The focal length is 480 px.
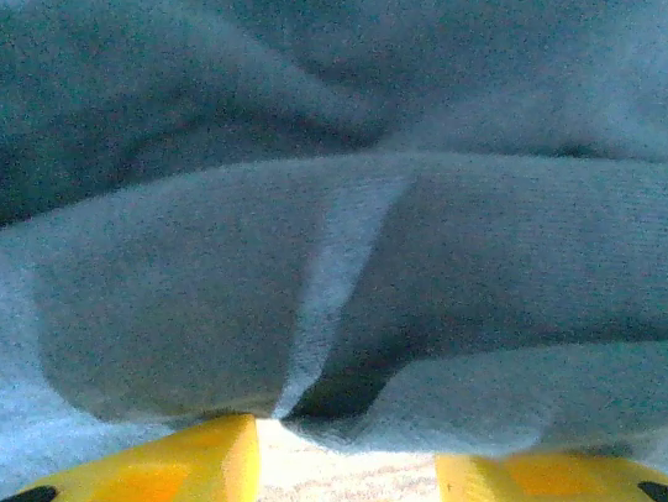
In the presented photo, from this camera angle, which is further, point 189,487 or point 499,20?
point 499,20

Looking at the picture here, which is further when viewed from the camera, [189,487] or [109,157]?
[109,157]

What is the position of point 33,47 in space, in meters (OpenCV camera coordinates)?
(-0.053, -0.036, 0.085)

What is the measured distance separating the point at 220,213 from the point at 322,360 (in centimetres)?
3.0

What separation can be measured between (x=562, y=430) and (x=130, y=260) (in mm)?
71

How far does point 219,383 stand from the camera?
81mm

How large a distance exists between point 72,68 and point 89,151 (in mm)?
15

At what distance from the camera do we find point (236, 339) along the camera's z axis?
8.0cm

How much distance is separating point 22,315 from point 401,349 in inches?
2.42

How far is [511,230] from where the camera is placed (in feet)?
0.26

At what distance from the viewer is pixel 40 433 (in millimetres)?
91

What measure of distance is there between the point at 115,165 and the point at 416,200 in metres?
0.06

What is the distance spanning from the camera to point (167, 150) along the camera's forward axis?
9.3 cm

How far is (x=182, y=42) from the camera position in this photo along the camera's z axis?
8.5 centimetres

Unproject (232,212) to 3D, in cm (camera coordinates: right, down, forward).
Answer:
(-1.6, -0.6, 7.7)

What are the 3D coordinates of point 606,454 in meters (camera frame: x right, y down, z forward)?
(0.041, 0.031, 0.071)

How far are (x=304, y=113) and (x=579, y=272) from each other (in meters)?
0.06

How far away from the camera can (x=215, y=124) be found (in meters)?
0.09

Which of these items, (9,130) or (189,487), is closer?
(189,487)

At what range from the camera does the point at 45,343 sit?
0.252 ft

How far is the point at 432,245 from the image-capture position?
8.0cm
